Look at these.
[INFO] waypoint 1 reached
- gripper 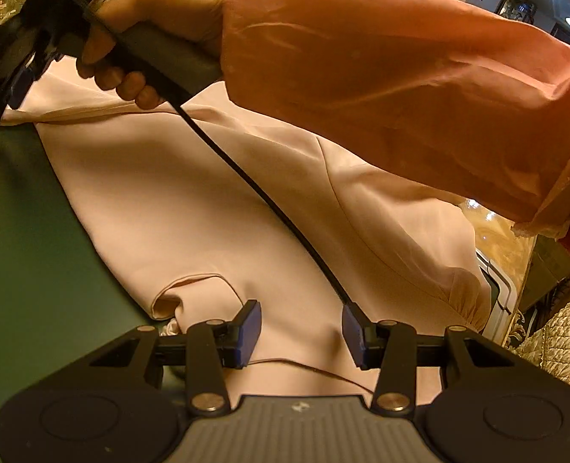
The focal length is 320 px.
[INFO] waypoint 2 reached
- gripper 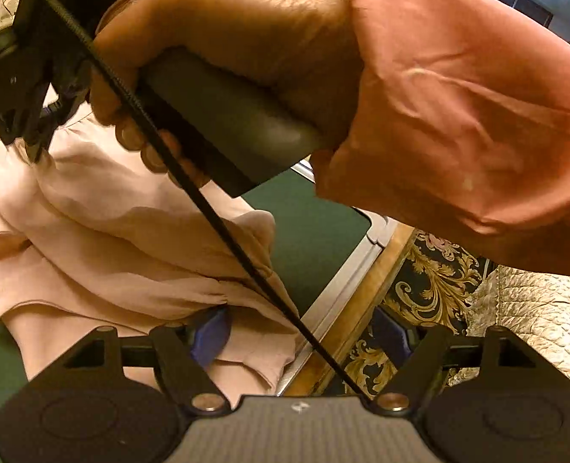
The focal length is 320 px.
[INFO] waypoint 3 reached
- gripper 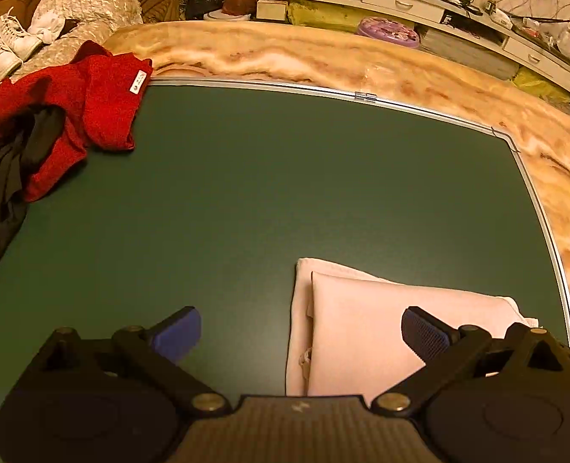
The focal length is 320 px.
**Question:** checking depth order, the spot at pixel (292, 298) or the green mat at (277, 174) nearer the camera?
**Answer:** The spot at pixel (292, 298).

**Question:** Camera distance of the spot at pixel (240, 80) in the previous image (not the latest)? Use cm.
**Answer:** 9.7 cm.

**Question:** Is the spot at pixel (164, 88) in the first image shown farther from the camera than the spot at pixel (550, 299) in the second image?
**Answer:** No.

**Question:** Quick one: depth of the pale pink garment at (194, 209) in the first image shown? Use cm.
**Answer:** 21.0 cm.

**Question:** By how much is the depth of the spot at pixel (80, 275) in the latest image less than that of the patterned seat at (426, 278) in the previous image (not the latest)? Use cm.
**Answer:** 67.4 cm.

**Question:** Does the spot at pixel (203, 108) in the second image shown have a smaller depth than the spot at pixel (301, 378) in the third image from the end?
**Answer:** Yes.

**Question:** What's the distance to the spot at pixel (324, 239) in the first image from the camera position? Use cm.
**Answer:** 22.3 cm.

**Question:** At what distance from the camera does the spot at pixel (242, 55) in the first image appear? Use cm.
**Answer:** 16.8 cm.

